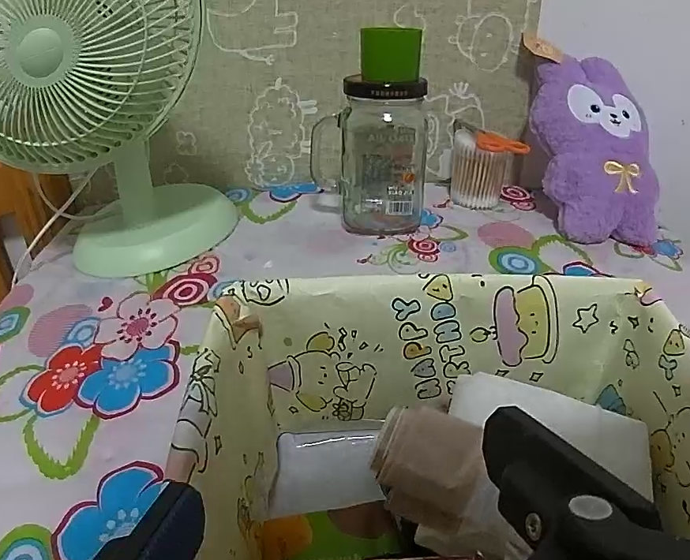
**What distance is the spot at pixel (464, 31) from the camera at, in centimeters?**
47.4 cm

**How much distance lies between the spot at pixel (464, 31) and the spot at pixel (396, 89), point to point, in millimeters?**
177 mm

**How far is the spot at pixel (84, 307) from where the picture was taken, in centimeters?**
36.7 cm

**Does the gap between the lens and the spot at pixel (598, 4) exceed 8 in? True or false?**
true

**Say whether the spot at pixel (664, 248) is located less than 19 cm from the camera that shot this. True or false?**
false

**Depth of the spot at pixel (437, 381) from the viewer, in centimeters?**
21.5 cm

